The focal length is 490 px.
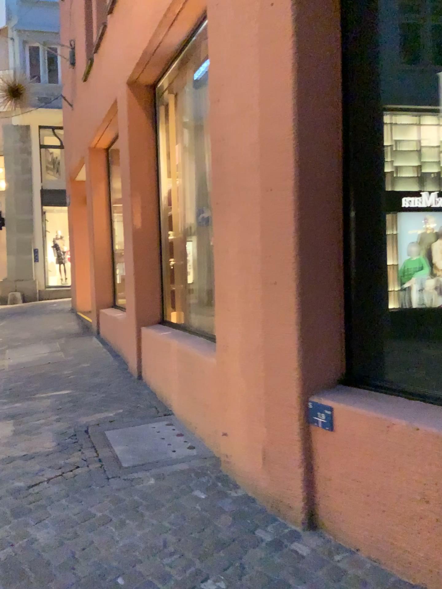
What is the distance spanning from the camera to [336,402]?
7.23ft

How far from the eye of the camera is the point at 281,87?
229cm

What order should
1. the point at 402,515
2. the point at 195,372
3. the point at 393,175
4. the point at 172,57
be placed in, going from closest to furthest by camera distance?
the point at 402,515 → the point at 393,175 → the point at 195,372 → the point at 172,57

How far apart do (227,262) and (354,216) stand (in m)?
0.79

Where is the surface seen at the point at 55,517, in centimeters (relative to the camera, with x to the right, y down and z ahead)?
(-87, 122, 259)

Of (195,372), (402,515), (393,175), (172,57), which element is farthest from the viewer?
(172,57)

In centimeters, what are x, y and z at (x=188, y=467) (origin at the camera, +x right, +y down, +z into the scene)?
(-20, 114, 310)

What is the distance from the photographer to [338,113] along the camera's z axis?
2.40m

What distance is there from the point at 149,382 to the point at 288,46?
349 centimetres

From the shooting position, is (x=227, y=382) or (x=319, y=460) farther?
(x=227, y=382)

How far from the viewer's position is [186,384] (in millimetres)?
3822

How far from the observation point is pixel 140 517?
2527 millimetres

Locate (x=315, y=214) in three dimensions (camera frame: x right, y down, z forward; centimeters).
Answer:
(46, -36, 234)

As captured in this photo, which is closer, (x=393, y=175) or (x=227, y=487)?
(x=393, y=175)

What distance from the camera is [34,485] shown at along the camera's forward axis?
295 centimetres

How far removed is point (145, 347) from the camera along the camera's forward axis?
4.99 m

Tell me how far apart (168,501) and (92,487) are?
51 centimetres

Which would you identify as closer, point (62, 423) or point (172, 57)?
point (62, 423)

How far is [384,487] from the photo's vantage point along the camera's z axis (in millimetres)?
1990

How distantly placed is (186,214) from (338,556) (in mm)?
3432

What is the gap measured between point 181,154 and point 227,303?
8.41 ft

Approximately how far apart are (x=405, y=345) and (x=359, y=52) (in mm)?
1390

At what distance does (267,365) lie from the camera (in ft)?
8.01
